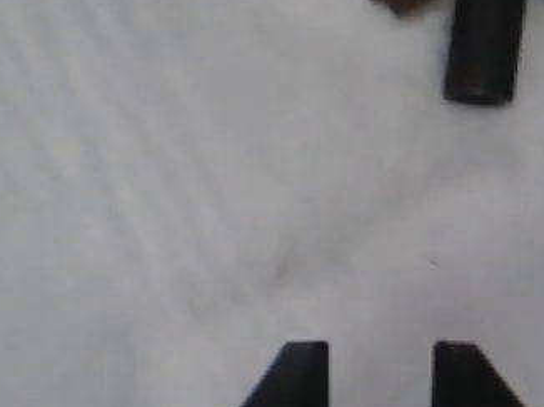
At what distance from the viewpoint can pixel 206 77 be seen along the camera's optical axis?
0.698 ft

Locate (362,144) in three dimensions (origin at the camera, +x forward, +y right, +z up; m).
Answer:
(0.216, 0.024, 0.016)

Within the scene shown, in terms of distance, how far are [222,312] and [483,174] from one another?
79mm

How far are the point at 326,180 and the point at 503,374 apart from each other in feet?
0.233

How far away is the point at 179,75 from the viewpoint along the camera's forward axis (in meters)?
0.212

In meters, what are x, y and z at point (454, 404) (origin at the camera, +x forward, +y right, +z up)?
(0.096, 0.021, -0.024)

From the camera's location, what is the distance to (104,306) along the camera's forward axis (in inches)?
8.13

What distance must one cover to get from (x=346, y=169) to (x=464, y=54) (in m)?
0.044

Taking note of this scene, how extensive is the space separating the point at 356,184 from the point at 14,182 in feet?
0.273

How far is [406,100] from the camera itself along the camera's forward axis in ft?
0.717

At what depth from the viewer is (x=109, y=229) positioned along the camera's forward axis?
208mm

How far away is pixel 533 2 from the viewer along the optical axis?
0.736 feet

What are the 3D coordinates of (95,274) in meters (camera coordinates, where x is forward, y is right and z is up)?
(0.207, -0.042, -0.017)

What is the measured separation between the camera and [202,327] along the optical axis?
20.9 centimetres

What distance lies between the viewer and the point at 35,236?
20.6cm

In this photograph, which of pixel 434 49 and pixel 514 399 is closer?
pixel 514 399

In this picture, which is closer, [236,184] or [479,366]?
[479,366]

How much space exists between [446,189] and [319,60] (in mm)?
48

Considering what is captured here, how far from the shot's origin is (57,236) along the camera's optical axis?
0.206 meters

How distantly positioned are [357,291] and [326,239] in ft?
0.052
